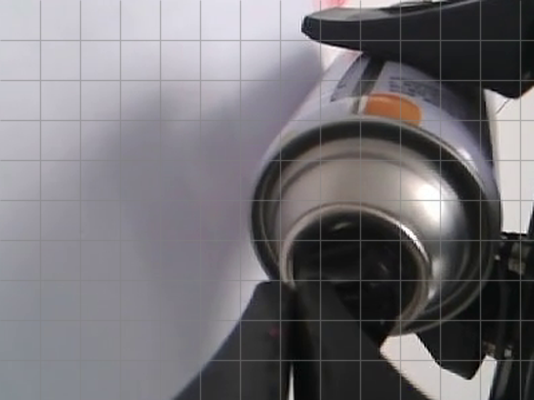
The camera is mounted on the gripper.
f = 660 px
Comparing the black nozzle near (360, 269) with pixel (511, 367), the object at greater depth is pixel (511, 367).
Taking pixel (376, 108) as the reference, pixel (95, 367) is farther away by 7.5 centimetres.
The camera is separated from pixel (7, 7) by 18.6 centimetres.
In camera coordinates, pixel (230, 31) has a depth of 24.9 centimetres.
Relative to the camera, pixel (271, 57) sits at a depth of 26.7 centimetres.
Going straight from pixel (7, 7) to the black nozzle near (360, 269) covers 12.5 centimetres.
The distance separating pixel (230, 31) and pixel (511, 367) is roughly 15.2 centimetres.
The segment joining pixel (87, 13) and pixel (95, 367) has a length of 11.4 centimetres.
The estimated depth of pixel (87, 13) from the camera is 20.4 centimetres.
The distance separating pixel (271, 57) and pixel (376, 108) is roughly 12.7 centimetres.
